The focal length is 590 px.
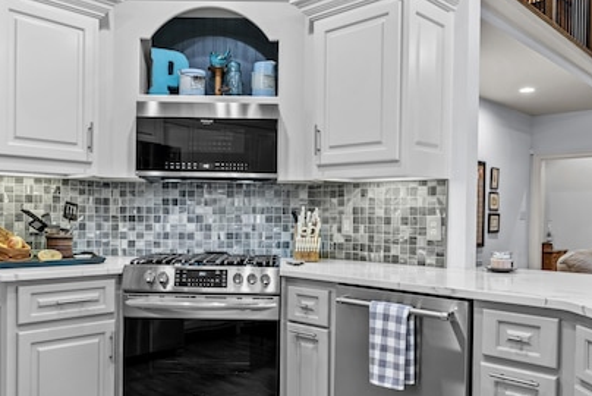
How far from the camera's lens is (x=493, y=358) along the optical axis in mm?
2101

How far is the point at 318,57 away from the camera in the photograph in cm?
306

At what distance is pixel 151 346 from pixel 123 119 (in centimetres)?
122

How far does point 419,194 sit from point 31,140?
6.40ft

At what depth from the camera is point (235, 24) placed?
359cm

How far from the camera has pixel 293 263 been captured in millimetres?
3060

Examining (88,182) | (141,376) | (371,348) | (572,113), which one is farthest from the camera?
(572,113)

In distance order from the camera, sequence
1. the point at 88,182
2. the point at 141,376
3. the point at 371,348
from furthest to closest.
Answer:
1. the point at 88,182
2. the point at 141,376
3. the point at 371,348

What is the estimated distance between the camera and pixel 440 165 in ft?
9.60

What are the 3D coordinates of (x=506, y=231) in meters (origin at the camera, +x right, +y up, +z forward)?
(2.50, -0.40, 7.18)

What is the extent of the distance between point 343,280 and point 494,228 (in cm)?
482

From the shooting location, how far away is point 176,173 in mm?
3125

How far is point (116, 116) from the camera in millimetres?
3129

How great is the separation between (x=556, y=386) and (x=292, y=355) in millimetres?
1202

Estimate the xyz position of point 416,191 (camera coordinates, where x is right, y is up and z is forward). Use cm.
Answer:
(63, 3, 311)

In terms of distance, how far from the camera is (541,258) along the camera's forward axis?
24.9ft

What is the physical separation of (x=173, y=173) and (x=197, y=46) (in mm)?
908

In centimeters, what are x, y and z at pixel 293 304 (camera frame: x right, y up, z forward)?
(-1, -50, 277)

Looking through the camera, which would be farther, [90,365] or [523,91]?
[523,91]

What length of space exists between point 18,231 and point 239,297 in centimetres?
131

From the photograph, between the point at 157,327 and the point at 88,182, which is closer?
the point at 157,327

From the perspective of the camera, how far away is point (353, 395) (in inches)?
99.2

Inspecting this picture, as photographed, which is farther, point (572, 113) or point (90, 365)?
point (572, 113)
